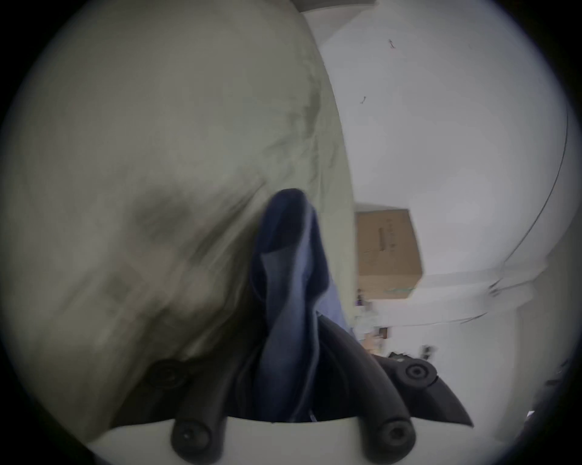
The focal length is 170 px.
Depth of the surface at (x=324, y=343) from the viewer?
7 cm
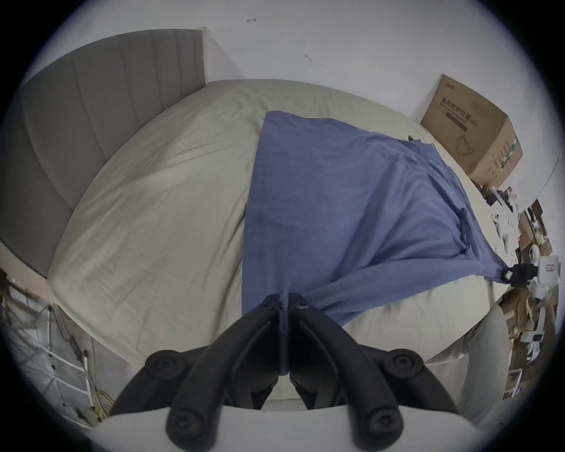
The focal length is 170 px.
Depth of the surface at (x=360, y=202) from the viewer?
22 cm
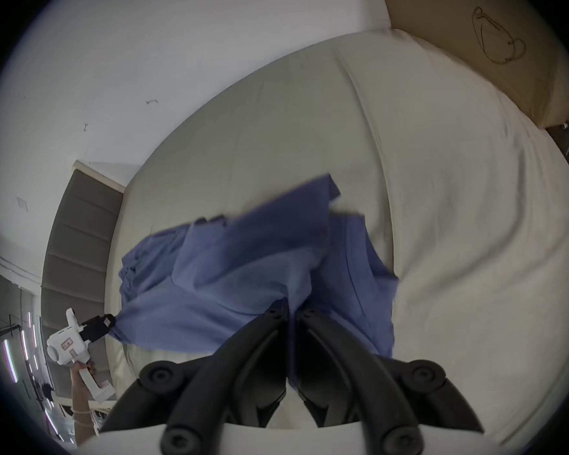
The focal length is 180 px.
Depth of the surface at (x=240, y=340) from the viewer?
7 cm
